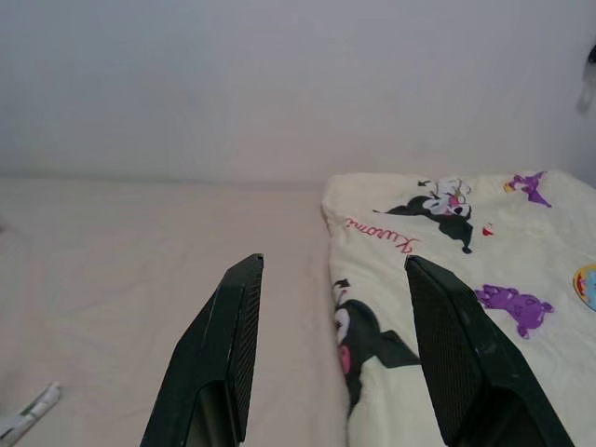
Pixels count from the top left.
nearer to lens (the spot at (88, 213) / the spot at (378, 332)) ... the spot at (378, 332)
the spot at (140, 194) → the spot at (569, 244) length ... 95.1 centimetres
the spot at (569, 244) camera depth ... 71.4 centimetres
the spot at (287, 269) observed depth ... 72.0 centimetres
